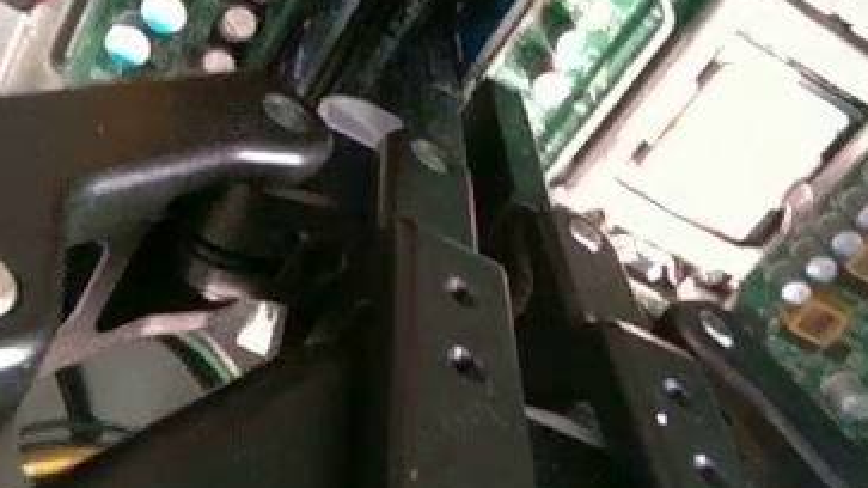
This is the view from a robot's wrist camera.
Suppose the fingers open to 8 centimeters. Is the processor socket too wide to slip between them?
A: Yes
B: No
=> B
In which horizontal direction must the processor socket be translated to be centred in the frame?
A: left
B: right
=> A
